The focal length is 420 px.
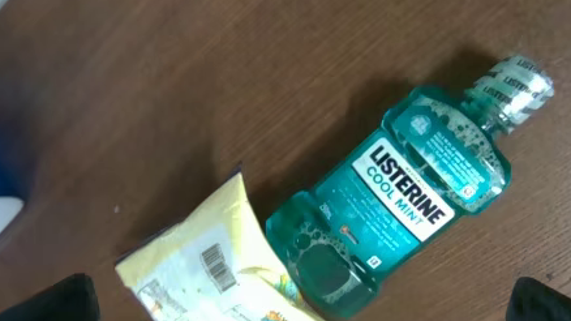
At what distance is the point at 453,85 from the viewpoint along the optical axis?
0.251 meters

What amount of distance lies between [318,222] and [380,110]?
8.1cm

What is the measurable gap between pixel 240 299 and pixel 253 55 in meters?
0.156

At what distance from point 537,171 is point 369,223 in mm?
104

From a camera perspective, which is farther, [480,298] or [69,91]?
[69,91]

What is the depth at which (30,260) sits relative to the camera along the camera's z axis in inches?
14.25

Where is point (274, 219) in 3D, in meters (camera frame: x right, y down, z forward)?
(-0.006, 0.036, 0.262)

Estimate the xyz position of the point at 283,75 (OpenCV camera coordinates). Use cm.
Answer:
(-0.1, -5.7, 28.2)

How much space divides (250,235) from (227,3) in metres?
0.159

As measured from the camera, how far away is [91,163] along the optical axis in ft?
1.098

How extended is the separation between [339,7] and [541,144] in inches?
5.80

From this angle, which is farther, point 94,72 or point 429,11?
point 94,72

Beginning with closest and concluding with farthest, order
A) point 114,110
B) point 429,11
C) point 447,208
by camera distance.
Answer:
point 447,208 < point 429,11 < point 114,110

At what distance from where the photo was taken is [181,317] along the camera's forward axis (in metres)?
0.281

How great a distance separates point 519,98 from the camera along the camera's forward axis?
0.698ft

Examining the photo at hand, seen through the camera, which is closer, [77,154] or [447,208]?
[447,208]

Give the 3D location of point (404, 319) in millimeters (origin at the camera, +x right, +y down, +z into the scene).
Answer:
(77, 102, 273)

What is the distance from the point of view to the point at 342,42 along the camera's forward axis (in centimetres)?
26.9

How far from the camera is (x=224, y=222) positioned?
0.244m

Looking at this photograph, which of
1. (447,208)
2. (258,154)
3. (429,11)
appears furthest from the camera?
(258,154)

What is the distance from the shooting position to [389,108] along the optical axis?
0.864 ft

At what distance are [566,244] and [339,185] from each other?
13.6cm

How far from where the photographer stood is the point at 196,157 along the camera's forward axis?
1.008ft
